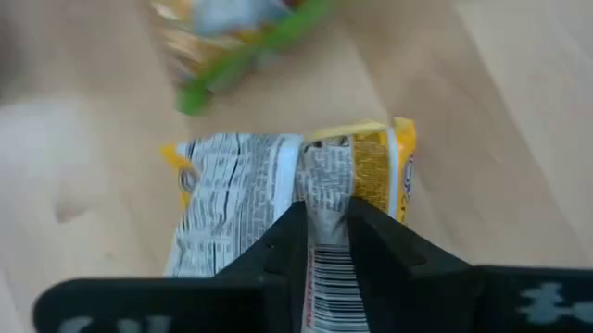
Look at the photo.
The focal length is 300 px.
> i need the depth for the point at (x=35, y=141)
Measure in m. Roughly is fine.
Estimated at 0.16m.
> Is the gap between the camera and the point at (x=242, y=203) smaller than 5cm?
no
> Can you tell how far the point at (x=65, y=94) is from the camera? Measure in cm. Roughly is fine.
That's 16cm.
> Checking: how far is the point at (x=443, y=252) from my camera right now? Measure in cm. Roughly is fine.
Around 7cm.
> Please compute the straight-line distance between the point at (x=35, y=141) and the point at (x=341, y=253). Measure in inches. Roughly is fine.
I'd say 7in.
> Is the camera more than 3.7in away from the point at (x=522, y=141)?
yes
